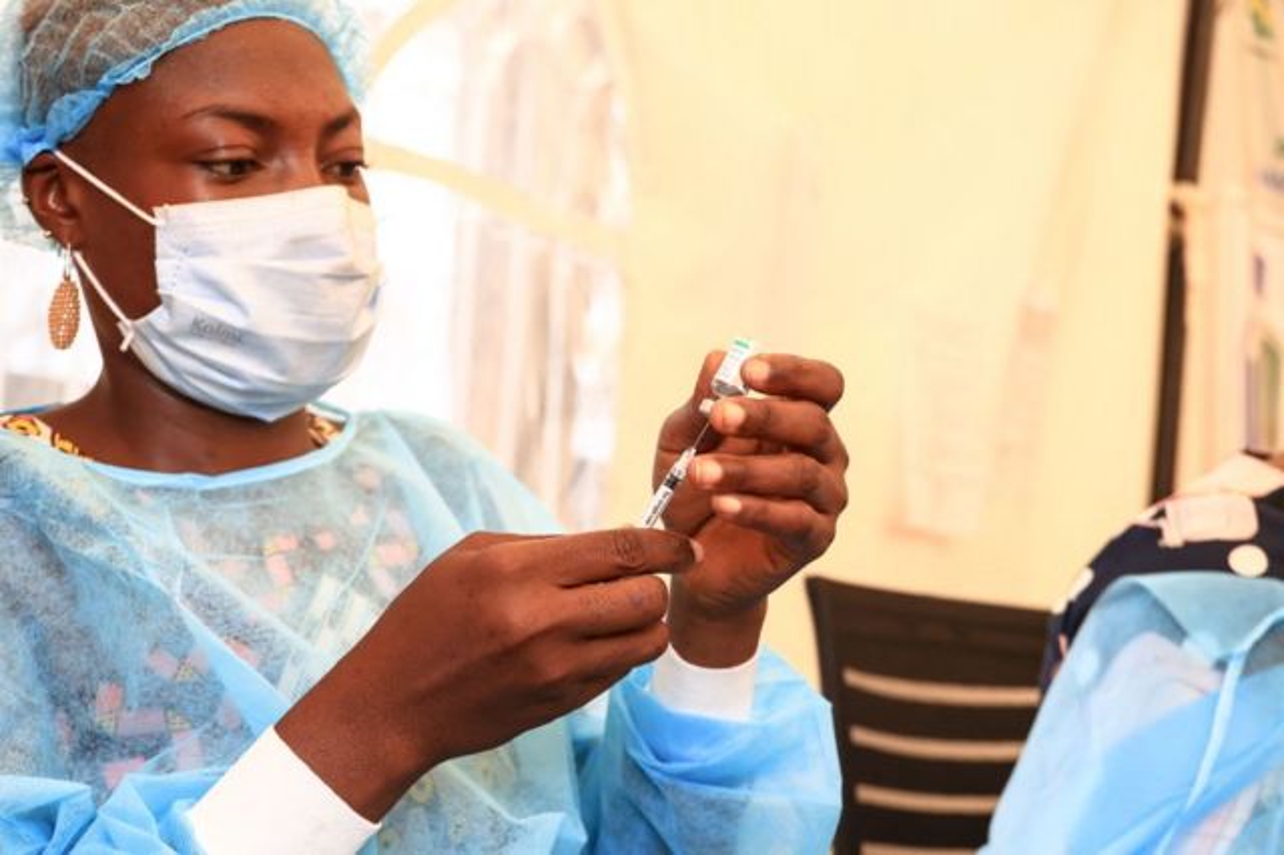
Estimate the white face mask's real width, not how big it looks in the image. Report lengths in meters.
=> 0.14 metres
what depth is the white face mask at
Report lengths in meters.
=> 1.41 metres
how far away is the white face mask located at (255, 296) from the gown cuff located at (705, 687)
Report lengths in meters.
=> 0.32 metres
